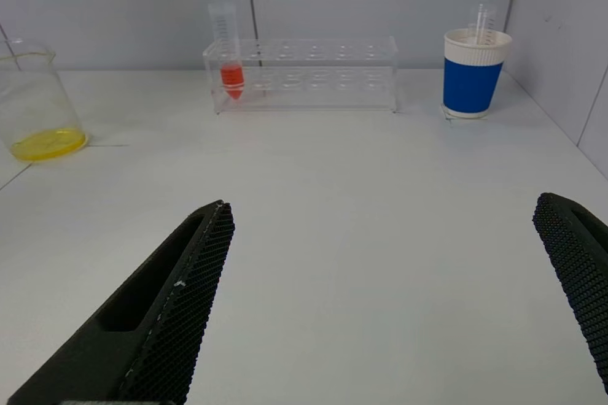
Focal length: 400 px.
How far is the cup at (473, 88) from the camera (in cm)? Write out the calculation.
True size: about 8.7 cm
Endpoints: (471, 117), (477, 44)
Apparent size = sqrt((477 - 471)^2 + (117 - 44)^2) = 73 px
Distance from the camera = focal length * true size / apparent size = 400 * 8.7 / 73 = 47.7 cm
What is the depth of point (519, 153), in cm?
43.6
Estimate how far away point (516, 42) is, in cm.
60.3
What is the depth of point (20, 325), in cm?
26.0
